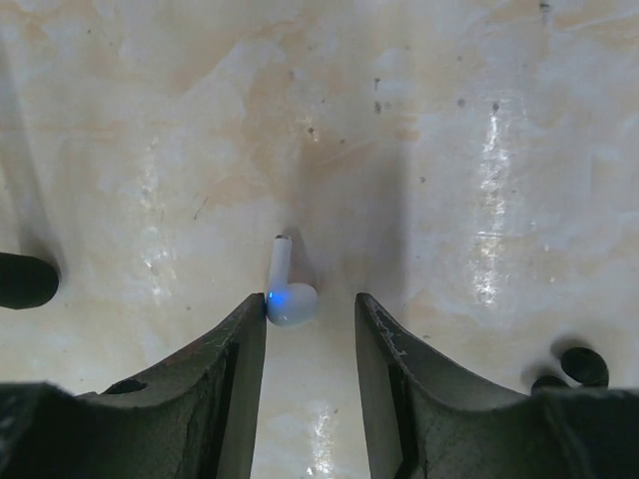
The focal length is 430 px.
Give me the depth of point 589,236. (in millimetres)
about 136 millimetres

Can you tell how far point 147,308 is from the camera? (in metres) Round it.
about 0.17 metres

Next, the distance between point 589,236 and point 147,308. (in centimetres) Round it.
about 16 centimetres

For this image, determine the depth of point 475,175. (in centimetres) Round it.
about 14 centimetres

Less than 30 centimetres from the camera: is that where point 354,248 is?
yes

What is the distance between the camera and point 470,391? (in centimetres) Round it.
about 7 centimetres

